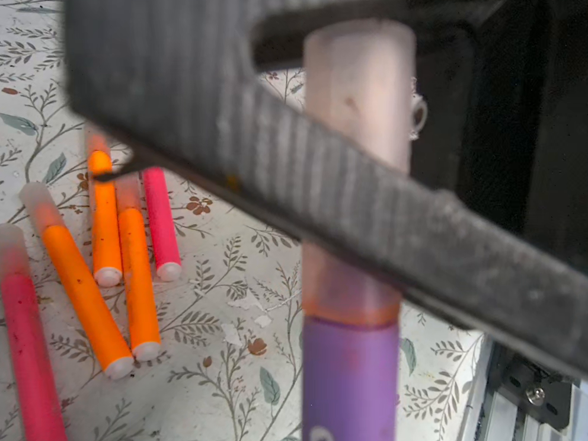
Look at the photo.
Camera-wise, the spot at pixel <1, 118> or the spot at pixel <234, 426>, which is closer?
the spot at pixel <234, 426>
How far is the spot at pixel <1, 118> from the spot at pixel <251, 422>?
approximately 27.0 cm
Camera distance of the spot at pixel <251, 422>?
approximately 23.5 cm
Using depth, how far is the spot at pixel <210, 405> from the spot at pixel <45, 324>?
approximately 10.3 cm
need distance the spot at pixel <219, 354> to the spot at pixel <234, 426>
approximately 4.3 cm
What distance is the spot at pixel <45, 324> from the camera at?
approximately 24.3 cm
Need depth of the spot at pixel <210, 405> from the camera.
approximately 23.5 cm
